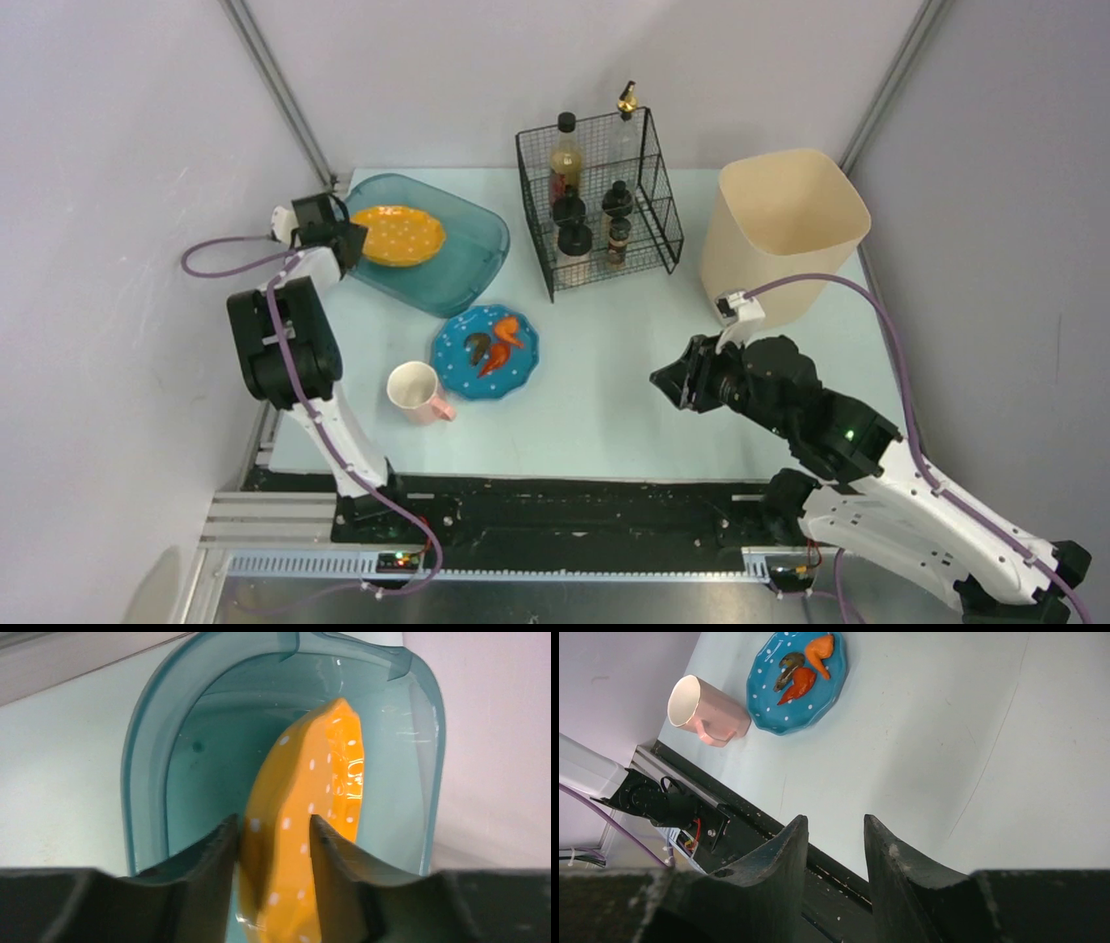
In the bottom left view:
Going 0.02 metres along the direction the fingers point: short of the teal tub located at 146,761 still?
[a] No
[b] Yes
[b]
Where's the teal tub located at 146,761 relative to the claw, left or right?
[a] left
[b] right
[a]
